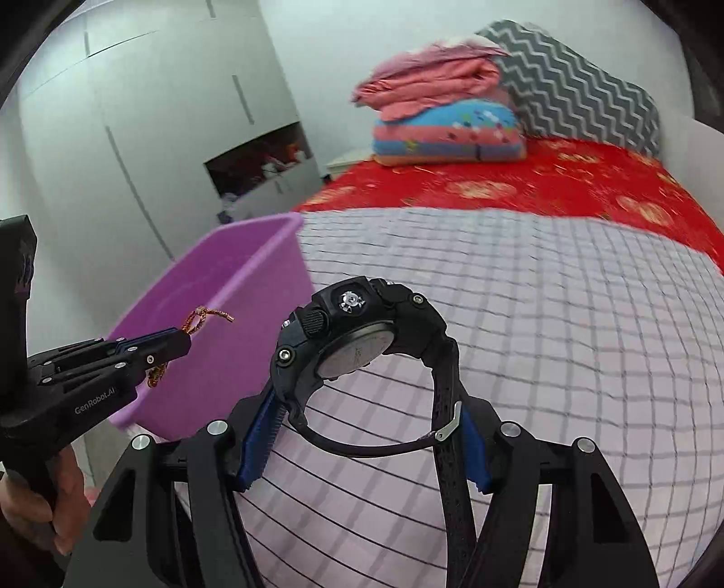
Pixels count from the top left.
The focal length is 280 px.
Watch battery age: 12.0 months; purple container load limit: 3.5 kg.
Need depth of the surface at x=340, y=145 from the camera. Answer: 2.082 meters
camera to the bin @ x=235, y=290 distance pls Answer: 0.268 meters
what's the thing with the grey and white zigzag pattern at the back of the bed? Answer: It looks like a pillow or folded bedding with a chevron pattern.
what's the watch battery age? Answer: The watch battery is 12.0 months old.
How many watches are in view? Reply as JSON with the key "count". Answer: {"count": 1}
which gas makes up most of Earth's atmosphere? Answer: Nitrogen
Depth to the surface at x=351, y=245, please. Answer: 0.650 meters
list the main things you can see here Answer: There's a black watch, a purple bin, black grippers, a hand, a bed with checked and red covers, folded bedding, a zigzag-patterned cushion or bedding, and white cabinets.
Camera-wise, the surface at x=285, y=484 or the black sport watch @ x=362, y=335, which is closer? Answer: the black sport watch @ x=362, y=335
